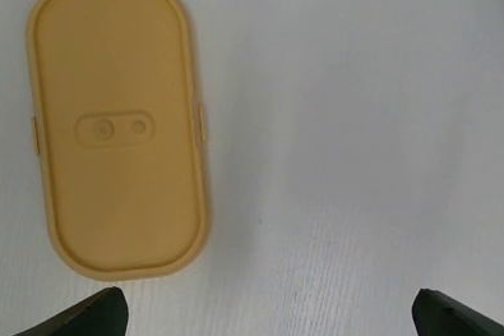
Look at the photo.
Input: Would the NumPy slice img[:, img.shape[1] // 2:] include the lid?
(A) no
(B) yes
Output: A
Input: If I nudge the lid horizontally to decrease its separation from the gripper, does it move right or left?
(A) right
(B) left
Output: A
